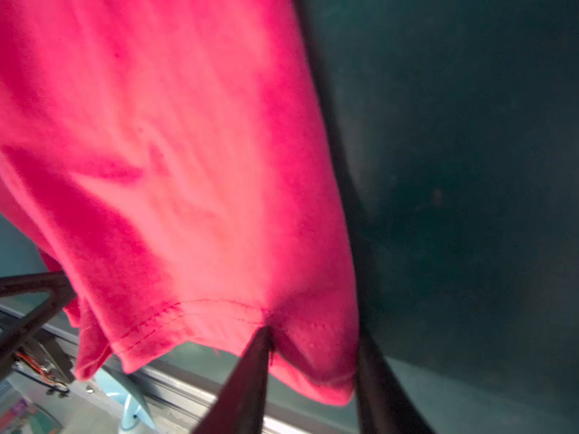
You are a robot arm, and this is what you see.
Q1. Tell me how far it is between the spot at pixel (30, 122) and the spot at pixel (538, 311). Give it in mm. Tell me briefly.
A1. Best guess: 172 millimetres.

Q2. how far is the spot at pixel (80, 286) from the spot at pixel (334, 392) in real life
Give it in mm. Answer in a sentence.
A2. That's roughly 115 millimetres.

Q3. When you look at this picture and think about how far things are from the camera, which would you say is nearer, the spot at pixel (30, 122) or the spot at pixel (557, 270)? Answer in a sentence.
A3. It's the spot at pixel (557, 270).

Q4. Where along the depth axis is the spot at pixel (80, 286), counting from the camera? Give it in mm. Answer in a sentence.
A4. It's 114 millimetres away.

